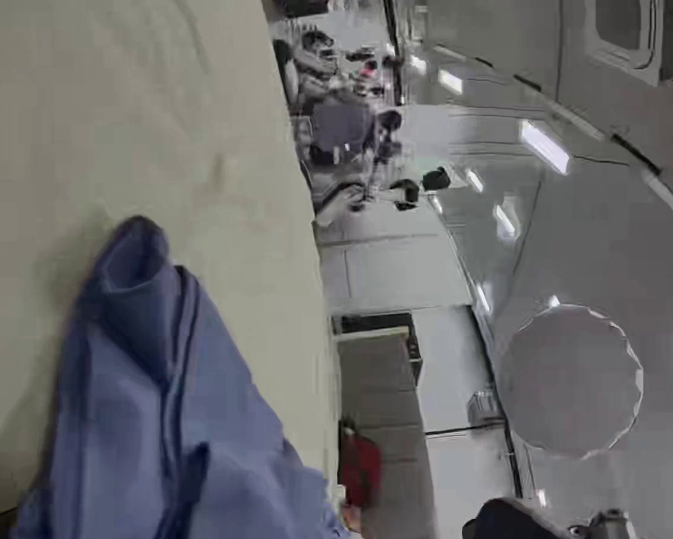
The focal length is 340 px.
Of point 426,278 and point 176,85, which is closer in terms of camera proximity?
point 176,85

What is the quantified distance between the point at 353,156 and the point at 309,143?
0.46m

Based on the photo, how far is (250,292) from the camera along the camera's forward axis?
0.944ft

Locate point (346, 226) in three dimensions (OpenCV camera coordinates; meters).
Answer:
(0.131, -0.523, 4.097)

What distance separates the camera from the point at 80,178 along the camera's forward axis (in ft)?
0.29

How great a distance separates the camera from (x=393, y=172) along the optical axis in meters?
2.83

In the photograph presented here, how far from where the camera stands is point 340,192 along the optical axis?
9.242ft

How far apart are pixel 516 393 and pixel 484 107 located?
5962 millimetres

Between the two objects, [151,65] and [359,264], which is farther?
[359,264]

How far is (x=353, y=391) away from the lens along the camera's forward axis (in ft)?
4.60

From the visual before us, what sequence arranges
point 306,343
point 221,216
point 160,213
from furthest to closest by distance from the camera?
point 306,343 > point 221,216 > point 160,213

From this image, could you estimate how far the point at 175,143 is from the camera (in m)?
0.17

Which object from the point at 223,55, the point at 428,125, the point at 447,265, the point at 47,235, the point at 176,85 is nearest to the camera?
the point at 47,235

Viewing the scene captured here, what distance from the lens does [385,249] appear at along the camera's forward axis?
375.8 centimetres

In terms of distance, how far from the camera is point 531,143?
416.1 centimetres

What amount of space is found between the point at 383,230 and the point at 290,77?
1980mm

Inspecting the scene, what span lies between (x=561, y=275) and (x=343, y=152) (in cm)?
559.9

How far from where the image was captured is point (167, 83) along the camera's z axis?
6.57 inches

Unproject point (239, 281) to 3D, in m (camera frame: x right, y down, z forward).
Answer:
(-0.076, 0.008, 0.260)

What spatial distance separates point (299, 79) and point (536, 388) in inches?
142.58

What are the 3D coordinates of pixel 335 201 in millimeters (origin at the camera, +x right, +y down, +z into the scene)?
(-4, -575, 2837)

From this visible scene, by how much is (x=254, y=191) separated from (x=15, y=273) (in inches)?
12.47

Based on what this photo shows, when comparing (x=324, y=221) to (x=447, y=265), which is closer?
(x=324, y=221)
